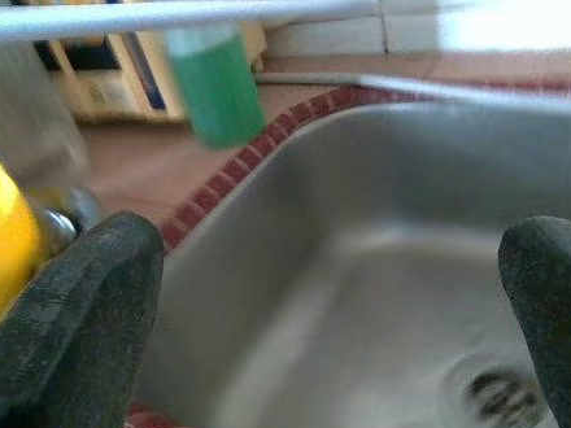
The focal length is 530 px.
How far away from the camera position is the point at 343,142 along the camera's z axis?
44.2 cm

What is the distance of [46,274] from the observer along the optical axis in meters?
0.074

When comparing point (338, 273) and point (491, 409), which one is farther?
point (338, 273)

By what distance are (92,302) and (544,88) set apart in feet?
1.244

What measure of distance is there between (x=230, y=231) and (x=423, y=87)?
19.0 cm

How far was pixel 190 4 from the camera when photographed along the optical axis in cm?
35.1

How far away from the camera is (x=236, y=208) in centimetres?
38.3

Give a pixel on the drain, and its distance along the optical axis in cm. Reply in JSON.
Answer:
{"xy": [496, 402], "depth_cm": 35.7}

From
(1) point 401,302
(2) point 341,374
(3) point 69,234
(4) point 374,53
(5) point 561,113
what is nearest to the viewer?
(3) point 69,234

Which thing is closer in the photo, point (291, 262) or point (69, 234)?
point (69, 234)

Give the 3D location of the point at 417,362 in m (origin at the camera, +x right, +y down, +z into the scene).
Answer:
(0.100, 0.113, 0.395)

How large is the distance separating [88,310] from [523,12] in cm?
44.3

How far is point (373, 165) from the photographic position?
45.2 cm

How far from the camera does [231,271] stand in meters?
0.384

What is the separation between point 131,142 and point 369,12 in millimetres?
251

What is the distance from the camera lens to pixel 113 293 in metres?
0.076

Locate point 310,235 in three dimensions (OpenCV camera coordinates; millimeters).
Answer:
(23, 19, 465)

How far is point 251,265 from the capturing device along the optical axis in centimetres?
40.2
